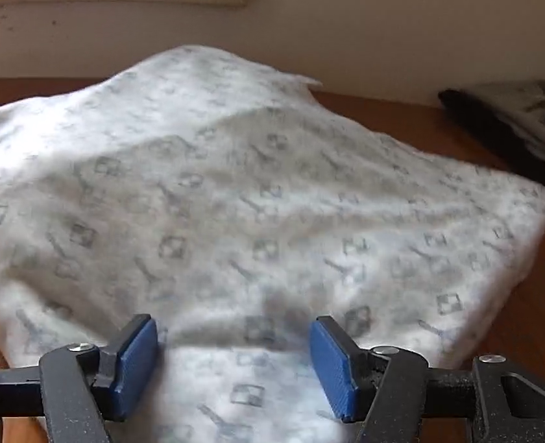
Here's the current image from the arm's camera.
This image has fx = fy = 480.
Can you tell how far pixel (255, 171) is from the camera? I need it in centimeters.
22.4 centimeters.

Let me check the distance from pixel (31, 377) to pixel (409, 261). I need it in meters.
0.148 meters.

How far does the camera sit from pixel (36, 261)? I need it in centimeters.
15.5 centimeters.

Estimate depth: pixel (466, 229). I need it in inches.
8.3 inches.

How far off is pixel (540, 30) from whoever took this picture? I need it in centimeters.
50.7 centimeters.

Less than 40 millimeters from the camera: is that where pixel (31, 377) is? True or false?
False.

